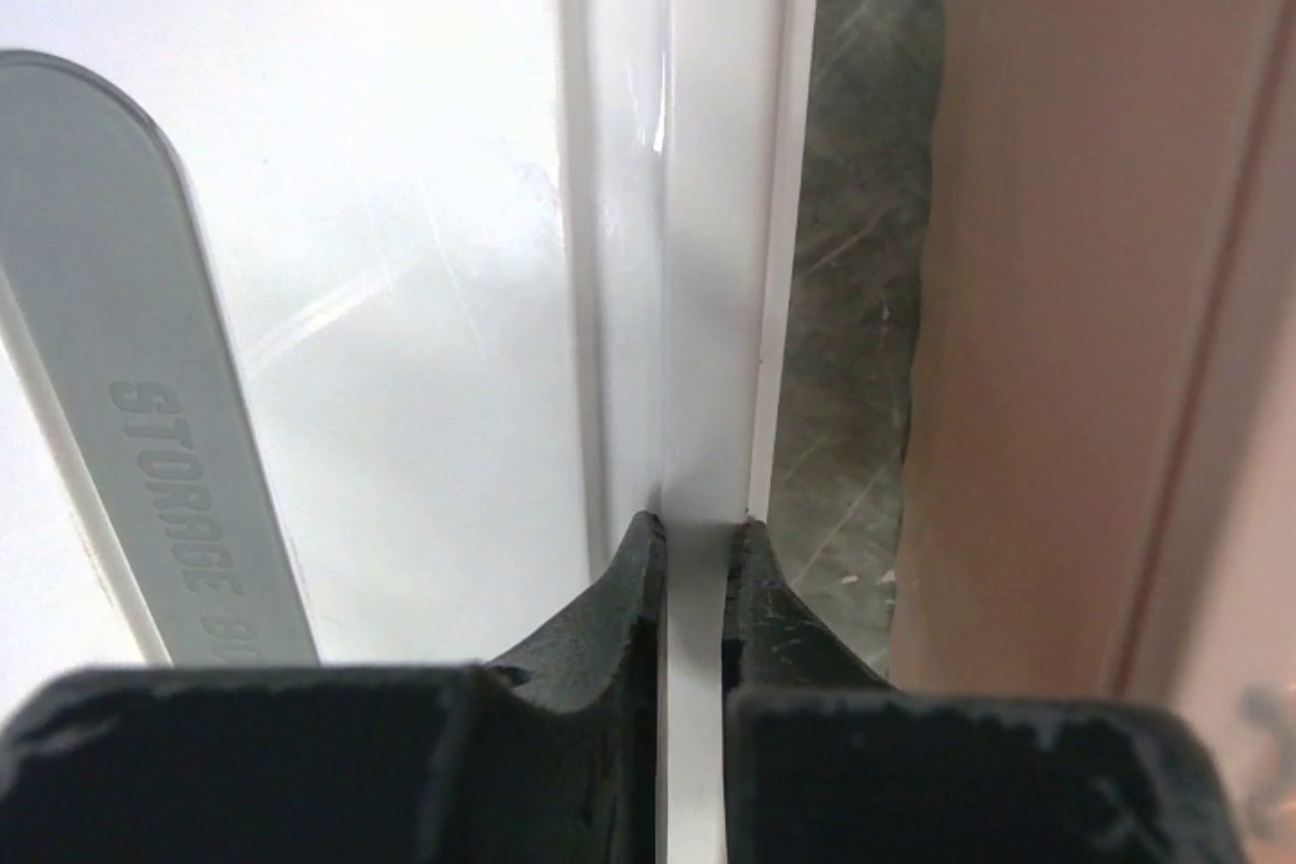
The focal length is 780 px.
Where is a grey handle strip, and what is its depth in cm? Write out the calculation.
Location: (96, 278)
Opposite edges: (31, 393), (225, 338)
Apparent size = √((225 - 31)² + (393 - 338)²) = 202 px
True size ≈ 4.7 cm
Depth = focal length · true size / apparent size = 780 · 4.7 / 202 = 18.1 cm
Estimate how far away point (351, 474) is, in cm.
18.9
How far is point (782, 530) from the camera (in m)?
0.231
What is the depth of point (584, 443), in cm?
19.4
